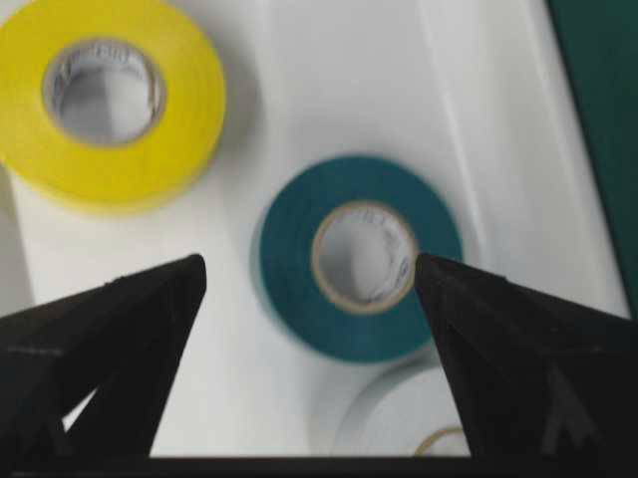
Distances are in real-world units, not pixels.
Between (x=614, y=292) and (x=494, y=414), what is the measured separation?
143mm

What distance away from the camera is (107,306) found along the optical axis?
11.0 cm

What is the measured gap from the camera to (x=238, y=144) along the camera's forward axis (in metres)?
0.225

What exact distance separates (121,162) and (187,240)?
0.035m

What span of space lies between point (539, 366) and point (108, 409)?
3.09 inches

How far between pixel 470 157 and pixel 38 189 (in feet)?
0.496

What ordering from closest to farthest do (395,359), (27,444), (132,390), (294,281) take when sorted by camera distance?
(27,444) < (132,390) < (294,281) < (395,359)

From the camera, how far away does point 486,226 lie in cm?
24.3

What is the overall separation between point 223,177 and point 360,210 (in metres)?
0.048

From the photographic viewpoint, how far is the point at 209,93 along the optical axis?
0.206 meters

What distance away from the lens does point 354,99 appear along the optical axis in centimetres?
23.8

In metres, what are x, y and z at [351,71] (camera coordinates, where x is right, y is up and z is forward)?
(0.013, 0.065, 0.239)

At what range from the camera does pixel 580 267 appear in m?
0.238

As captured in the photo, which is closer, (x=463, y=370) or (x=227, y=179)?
(x=463, y=370)

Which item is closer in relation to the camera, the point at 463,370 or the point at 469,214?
the point at 463,370

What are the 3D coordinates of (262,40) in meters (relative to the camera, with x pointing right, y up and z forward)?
(-0.019, 0.074, 0.232)

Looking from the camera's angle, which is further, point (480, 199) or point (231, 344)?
point (480, 199)

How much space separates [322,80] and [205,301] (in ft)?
0.296

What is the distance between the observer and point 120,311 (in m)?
0.108

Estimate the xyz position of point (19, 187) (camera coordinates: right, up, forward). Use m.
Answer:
(-0.095, 0.019, 0.207)

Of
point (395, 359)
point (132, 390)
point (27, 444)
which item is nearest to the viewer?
point (27, 444)

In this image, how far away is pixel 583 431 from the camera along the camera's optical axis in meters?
0.078

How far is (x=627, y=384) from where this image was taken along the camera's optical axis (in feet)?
0.259
